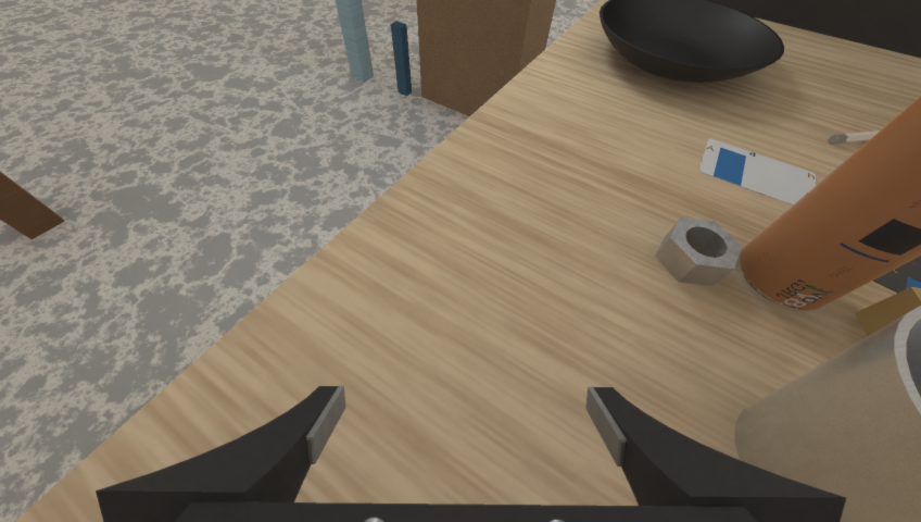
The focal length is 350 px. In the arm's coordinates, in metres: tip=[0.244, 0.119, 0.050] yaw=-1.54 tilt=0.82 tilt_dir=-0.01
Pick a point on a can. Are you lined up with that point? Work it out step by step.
Can: at (845, 224)
Going straight down, the gripper lands at: (459, 427)
Error right in the picture ≈ 0.186 m
Error up in the picture ≈ 0.083 m
Picture right, in the arm's axes = (cos(yaw), sin(yaw)) = (cos(-1.54), sin(-1.54)) = (0.031, -1.000)
Picture up, in the arm's axes = (-sin(yaw), cos(yaw)) = (1.000, 0.031)
Move = error right × picture right + error up × picture up = 0.186 × (0.031, -1.000) + 0.083 × (1.000, 0.031) = (0.089, -0.183) m
Target = tip + move = (0.244, 0.119) + (0.089, -0.183) = (0.333, -0.064) m
Length of the move = √(0.089² + (-0.183)²) = 0.203 m
Lined up (within 0.02 m)? 0.203 ≥ 0.02, so no
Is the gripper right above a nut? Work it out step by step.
Nut: at (704, 243)
Going straight down, the gripper lands at: (459, 427)
Error right in the picture ≈ 0.163 m
Error up in the picture ≈ 0.114 m
Picture right, in the arm's axes = (cos(yaw), sin(yaw)) = (cos(-1.54), sin(-1.54)) = (0.031, -1.000)
Picture up, in the arm's axes = (-sin(yaw), cos(yaw)) = (1.000, 0.031)
Move = error right × picture right + error up × picture up = 0.163 × (0.031, -1.000) + 0.114 × (1.000, 0.031) = (0.119, -0.159) m
Target = tip + move = (0.244, 0.119) + (0.119, -0.159) = (0.363, -0.040) m
Length of the move = √(0.119² + (-0.159)²) = 0.199 m
Lined up (within 0.02 m)? 0.199 ≥ 0.02, so no
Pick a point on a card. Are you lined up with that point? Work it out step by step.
Card: at (756, 172)
Going straight down, the gripper lands at: (459, 427)
Error right in the picture ≈ 0.246 m
Error up in the picture ≈ 0.199 m
Picture right, in the arm's axes = (cos(yaw), sin(yaw)) = (cos(-1.54), sin(-1.54)) = (0.031, -1.000)
Picture up, in the arm's axes = (-sin(yaw), cos(yaw)) = (1.000, 0.031)
Move = error right × picture right + error up × picture up = 0.246 × (0.031, -1.000) + 0.199 × (1.000, 0.031) = (0.207, -0.240) m
Target = tip + move = (0.244, 0.119) + (0.207, -0.240) = (0.451, -0.121) m
Length of the move = √(0.207² + (-0.240)²) = 0.317 m
Lined up (within 0.02 m)? 0.317 ≥ 0.02, so no
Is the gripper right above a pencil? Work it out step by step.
Pencil: at (852, 137)
Going straight down, the gripper lands at: (459, 427)
Error right in the picture ≈ 0.353 m
Error up in the picture ≈ 0.244 m
Picture right, in the arm's axes = (cos(yaw), sin(yaw)) = (cos(-1.54), sin(-1.54)) = (0.031, -1.000)
Picture up, in the arm's axes = (-sin(yaw), cos(yaw)) = (1.000, 0.031)
Move = error right × picture right + error up × picture up = 0.353 × (0.031, -1.000) + 0.244 × (1.000, 0.031) = (0.255, -0.345) m
Target = tip + move = (0.244, 0.119) + (0.255, -0.345) = (0.499, -0.226) m
Length of the move = √(0.255² + (-0.345)²) = 0.429 m
Lined up (within 0.02 m)? 0.429 ≥ 0.02, so no
